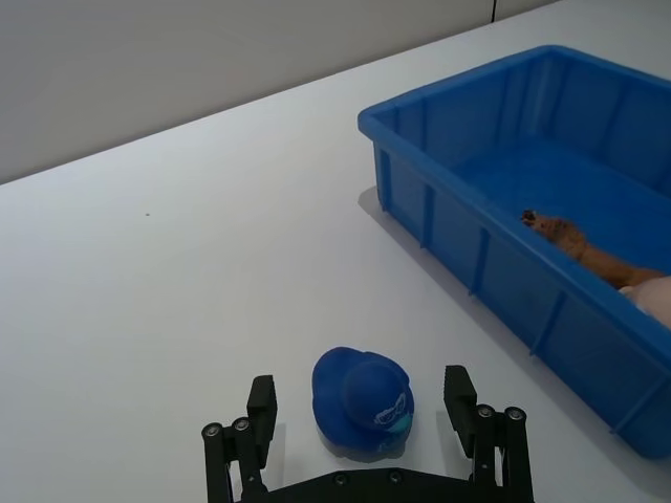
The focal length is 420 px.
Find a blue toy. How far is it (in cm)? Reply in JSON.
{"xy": [362, 395], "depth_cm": 16.2}
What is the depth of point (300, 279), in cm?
24.6
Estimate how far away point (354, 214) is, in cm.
28.7
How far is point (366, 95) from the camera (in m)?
0.42
